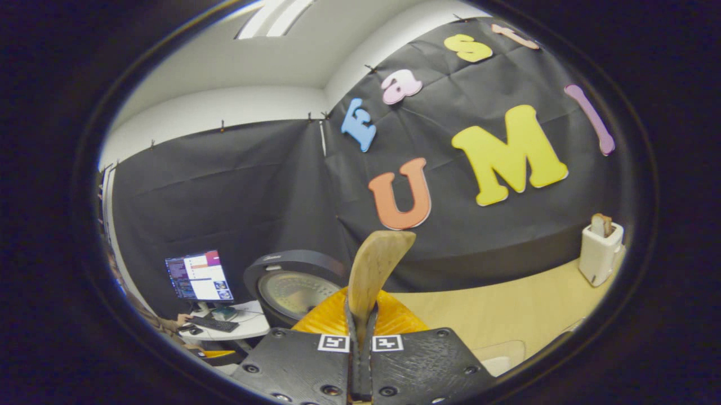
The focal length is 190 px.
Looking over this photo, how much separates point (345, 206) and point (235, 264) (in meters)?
0.879

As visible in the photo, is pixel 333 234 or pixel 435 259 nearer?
pixel 435 259

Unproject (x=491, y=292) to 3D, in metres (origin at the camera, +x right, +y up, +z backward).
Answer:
(0.481, -0.301, -0.492)

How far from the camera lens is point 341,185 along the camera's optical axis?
1138 millimetres

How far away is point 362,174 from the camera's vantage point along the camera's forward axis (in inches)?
40.80

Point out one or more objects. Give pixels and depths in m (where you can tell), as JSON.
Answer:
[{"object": "toaster", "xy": [600, 250]}, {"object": "wooden spoon", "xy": [375, 270], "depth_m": 0.102}]

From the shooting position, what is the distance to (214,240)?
97.7 centimetres

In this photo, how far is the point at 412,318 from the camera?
91mm

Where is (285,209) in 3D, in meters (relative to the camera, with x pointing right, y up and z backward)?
(-0.450, 0.068, -1.085)

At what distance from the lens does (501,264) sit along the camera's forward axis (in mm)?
516

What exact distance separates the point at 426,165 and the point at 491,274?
0.577 metres

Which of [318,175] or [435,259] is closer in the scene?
[435,259]

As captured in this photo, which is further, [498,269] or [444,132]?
[444,132]

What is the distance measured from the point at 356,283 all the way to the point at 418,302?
0.709 metres

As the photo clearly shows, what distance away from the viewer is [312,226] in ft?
3.622

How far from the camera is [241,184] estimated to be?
1054 millimetres

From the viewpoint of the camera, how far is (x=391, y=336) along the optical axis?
0.227 feet

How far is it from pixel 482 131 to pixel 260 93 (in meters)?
2.117
